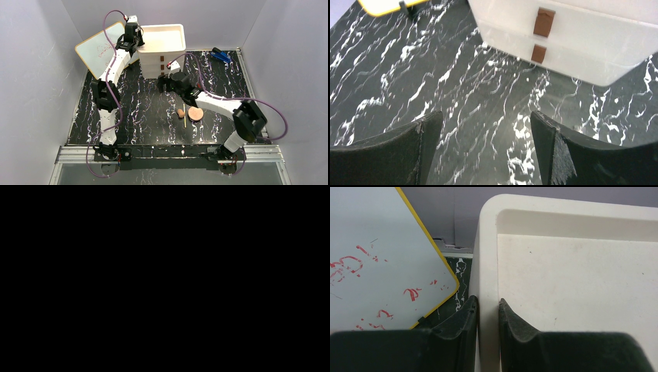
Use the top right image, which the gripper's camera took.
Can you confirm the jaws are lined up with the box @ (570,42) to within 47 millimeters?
No
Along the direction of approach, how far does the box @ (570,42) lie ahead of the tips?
119 millimeters
